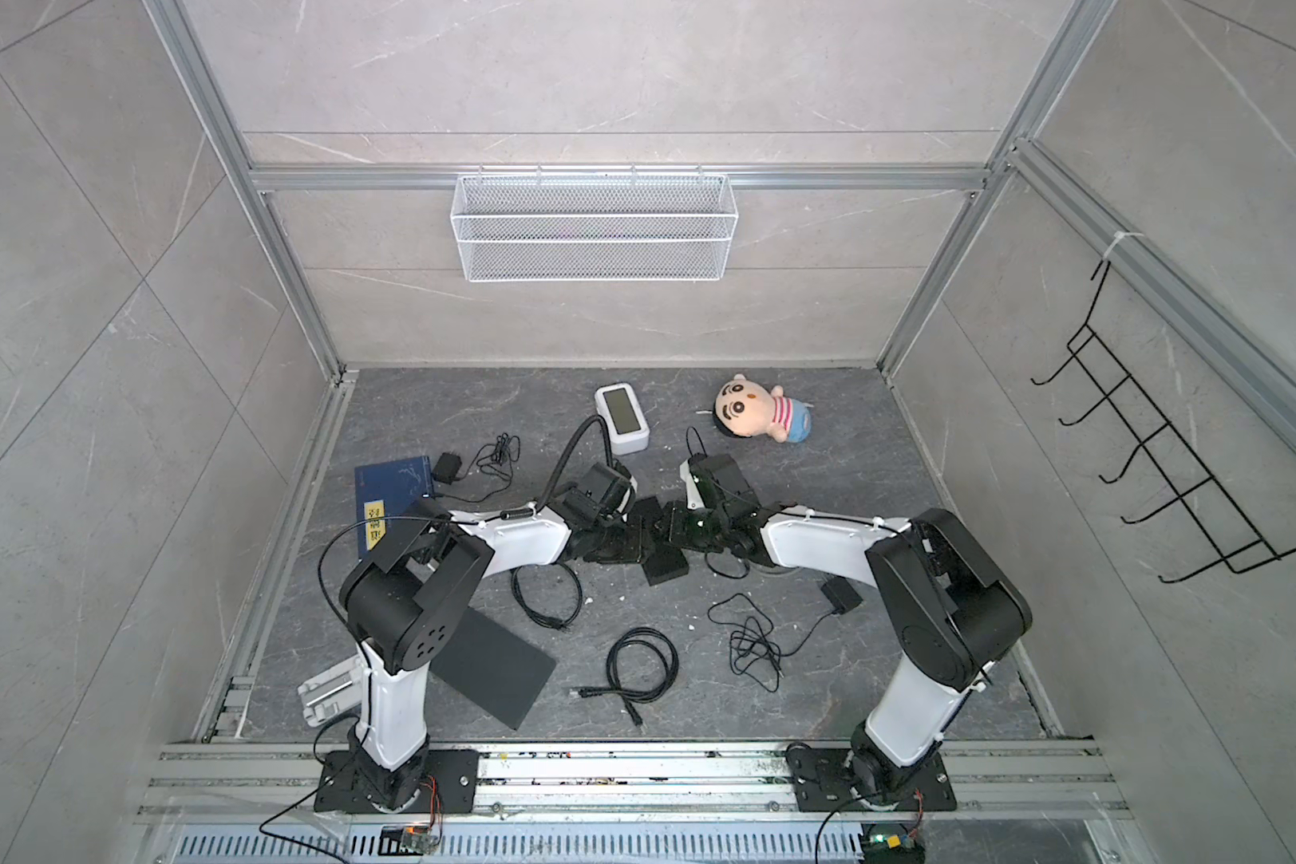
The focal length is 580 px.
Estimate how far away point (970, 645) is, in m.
0.475
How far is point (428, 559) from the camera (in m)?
0.560
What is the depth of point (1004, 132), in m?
0.900
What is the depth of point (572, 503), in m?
0.776
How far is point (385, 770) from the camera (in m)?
0.627
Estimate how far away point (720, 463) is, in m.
0.769
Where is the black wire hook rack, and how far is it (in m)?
(1244, 550), 0.588 m
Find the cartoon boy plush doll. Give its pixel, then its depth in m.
(742, 408), 1.057 m
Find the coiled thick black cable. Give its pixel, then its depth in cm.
(642, 634), 87.2 cm
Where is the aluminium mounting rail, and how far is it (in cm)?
(188, 783), 75.7 cm
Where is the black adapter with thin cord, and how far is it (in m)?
(498, 459), 1.073 m
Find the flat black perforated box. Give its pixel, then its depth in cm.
(495, 667), 84.3 cm
